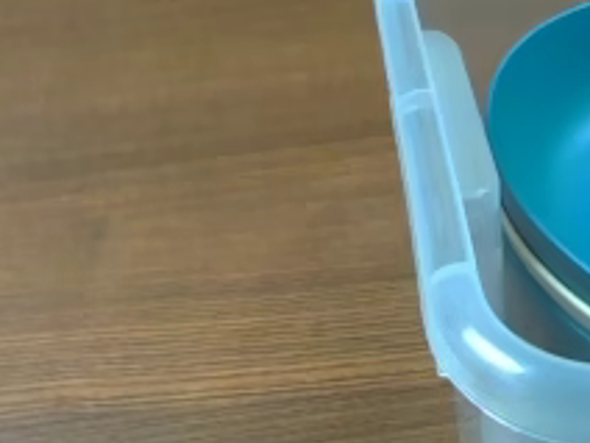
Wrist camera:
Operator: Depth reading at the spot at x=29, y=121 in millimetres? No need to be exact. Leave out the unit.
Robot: 453
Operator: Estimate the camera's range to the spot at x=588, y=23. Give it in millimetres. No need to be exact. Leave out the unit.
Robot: 332
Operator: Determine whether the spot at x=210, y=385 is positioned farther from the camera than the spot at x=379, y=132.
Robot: No
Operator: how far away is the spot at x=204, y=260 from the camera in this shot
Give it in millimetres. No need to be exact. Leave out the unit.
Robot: 365
